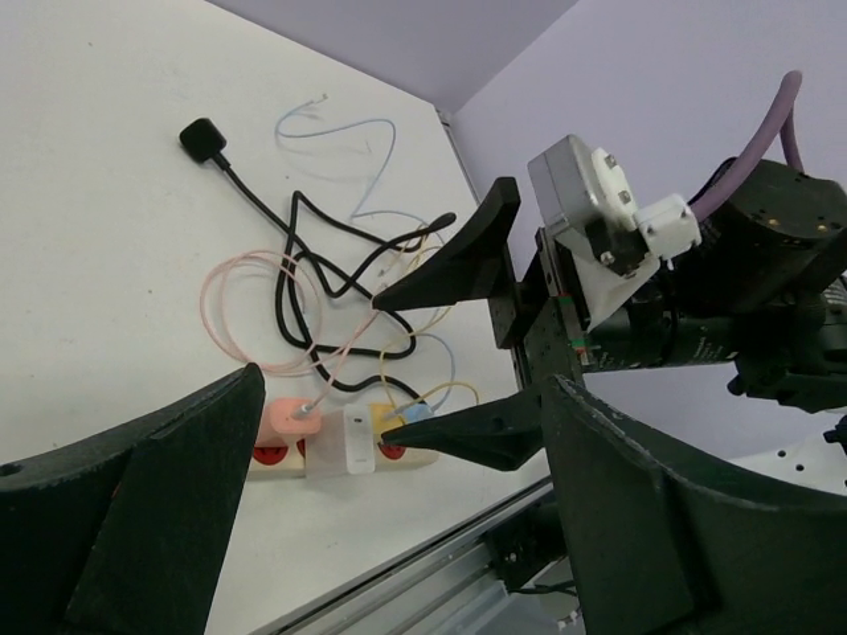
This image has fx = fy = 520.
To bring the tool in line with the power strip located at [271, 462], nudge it left.
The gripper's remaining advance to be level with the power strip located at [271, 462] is 3.7in.
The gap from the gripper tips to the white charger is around 10.9in.
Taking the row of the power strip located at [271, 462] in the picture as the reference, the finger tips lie above it.
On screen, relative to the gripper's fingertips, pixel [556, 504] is lower.
